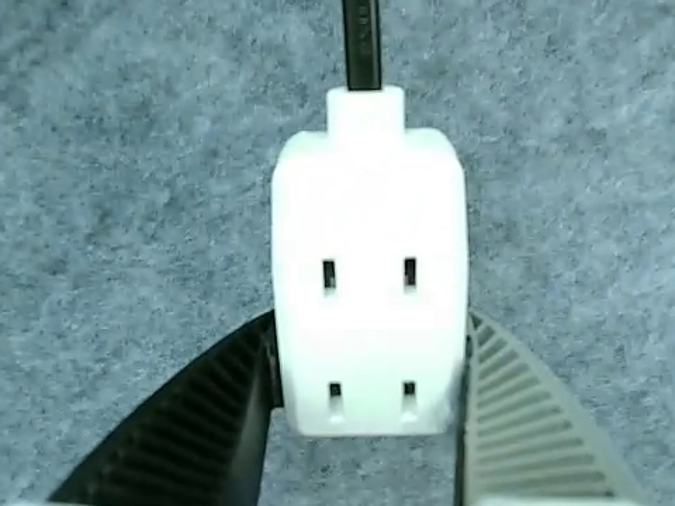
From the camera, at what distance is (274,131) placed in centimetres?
14.9

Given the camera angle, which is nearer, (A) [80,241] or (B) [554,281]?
(A) [80,241]

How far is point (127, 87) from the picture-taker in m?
0.140

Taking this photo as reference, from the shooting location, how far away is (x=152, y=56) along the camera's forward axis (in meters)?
0.138

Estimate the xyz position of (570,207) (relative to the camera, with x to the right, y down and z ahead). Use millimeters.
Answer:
(62, -12, 169)

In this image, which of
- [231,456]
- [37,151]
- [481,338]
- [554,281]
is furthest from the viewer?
[554,281]

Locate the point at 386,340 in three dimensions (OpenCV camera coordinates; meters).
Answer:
(0.009, 0.016, 0.116)

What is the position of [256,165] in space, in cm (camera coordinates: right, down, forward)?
(-1.9, -2.1, 15.2)

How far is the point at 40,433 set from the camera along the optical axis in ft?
0.596

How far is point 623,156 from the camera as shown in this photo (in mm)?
164

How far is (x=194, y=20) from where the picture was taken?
13.5 cm

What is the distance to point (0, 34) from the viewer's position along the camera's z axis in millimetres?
132

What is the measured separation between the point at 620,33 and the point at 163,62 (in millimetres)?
106

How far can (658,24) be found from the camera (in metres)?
0.149

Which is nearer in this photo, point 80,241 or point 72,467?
point 80,241

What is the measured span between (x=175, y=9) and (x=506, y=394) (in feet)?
0.333

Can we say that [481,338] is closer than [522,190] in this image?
Yes

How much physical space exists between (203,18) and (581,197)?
105 millimetres

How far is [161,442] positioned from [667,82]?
0.142m

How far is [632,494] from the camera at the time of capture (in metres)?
0.081

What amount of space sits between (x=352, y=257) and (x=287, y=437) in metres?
0.101

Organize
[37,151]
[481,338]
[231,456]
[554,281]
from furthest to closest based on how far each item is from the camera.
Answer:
[554,281], [37,151], [481,338], [231,456]

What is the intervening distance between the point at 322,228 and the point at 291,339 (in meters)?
0.022
